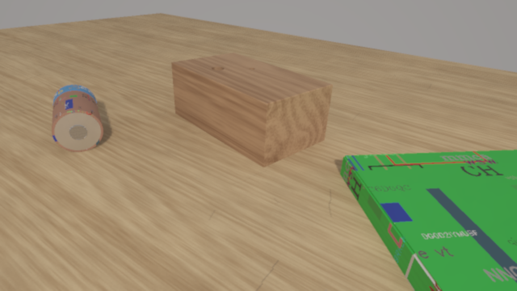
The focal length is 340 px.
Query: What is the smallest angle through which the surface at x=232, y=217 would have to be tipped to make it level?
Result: about 0 deg
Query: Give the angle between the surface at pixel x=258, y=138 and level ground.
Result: about 90 deg
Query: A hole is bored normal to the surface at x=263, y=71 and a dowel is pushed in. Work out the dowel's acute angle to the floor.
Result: about 90 deg
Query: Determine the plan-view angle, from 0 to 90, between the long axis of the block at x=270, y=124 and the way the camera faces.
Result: about 44 deg
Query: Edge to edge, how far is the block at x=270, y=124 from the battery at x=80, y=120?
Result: about 6.5 centimeters
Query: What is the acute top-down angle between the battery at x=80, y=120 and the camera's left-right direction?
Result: about 63 deg
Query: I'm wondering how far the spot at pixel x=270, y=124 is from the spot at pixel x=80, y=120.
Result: about 13.5 centimeters
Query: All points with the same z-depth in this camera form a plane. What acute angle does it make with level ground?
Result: about 62 deg
